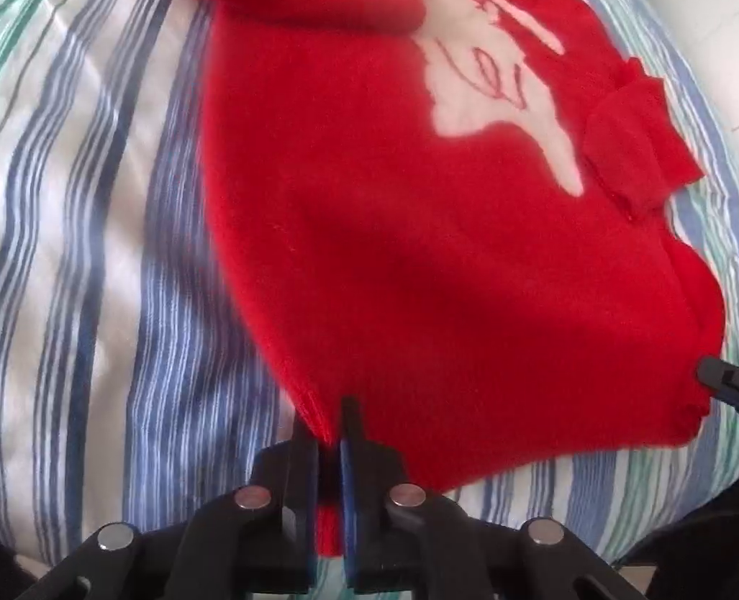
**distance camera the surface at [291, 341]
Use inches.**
The surface at [291, 341] sits about 5.5 inches away.

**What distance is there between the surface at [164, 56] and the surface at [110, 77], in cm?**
Straight line: 2.8 centimetres.

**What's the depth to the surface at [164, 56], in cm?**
Depth: 16.5 centimetres.

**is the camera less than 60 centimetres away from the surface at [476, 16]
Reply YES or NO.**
YES.

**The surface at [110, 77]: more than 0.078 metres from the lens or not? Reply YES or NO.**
YES.

